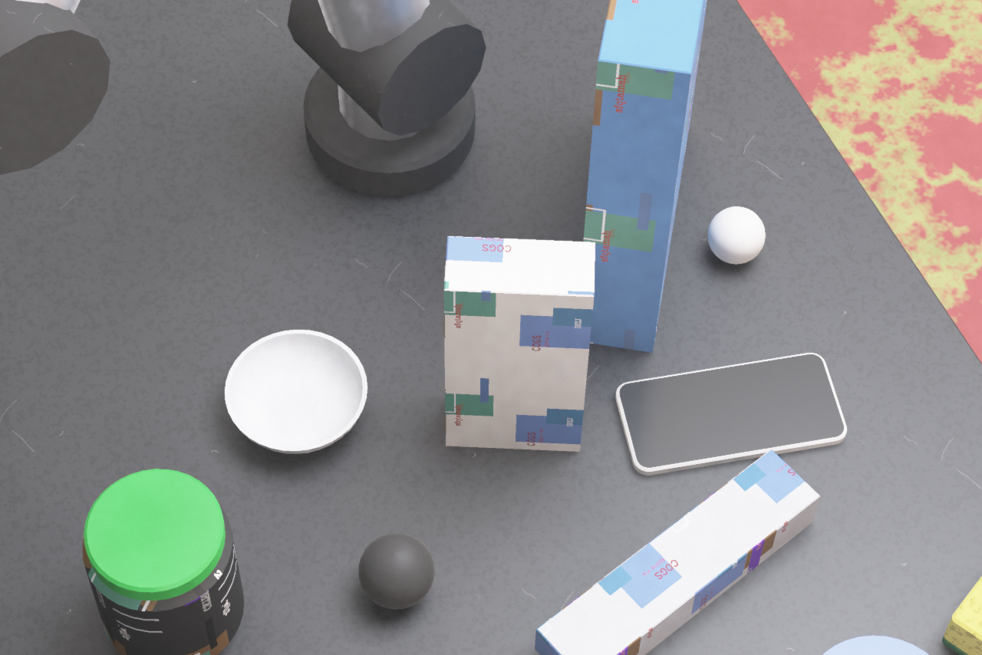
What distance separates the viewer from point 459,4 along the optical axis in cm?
165.3

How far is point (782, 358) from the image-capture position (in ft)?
4.828

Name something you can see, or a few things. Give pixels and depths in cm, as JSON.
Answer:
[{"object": "ball", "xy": [736, 235], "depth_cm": 149.3}]

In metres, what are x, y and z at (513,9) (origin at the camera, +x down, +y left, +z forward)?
(-0.241, -0.017, 1.650)

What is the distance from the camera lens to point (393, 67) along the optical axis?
143.6cm

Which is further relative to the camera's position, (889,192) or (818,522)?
(889,192)

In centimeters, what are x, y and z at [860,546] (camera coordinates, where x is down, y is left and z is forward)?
(14.1, -23.8, 140.4)

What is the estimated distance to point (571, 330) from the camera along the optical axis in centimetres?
131.7

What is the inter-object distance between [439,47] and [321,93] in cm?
13.7

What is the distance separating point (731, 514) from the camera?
4.510ft

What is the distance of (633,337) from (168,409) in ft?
1.035

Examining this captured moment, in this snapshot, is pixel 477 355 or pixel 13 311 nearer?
pixel 477 355

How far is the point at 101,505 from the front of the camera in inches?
50.71

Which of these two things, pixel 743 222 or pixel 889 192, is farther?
pixel 889 192

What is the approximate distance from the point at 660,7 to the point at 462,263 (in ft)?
0.623

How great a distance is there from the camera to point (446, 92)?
58.97 inches

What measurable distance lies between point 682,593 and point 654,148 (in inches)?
10.84

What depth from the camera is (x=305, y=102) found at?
155.7 cm
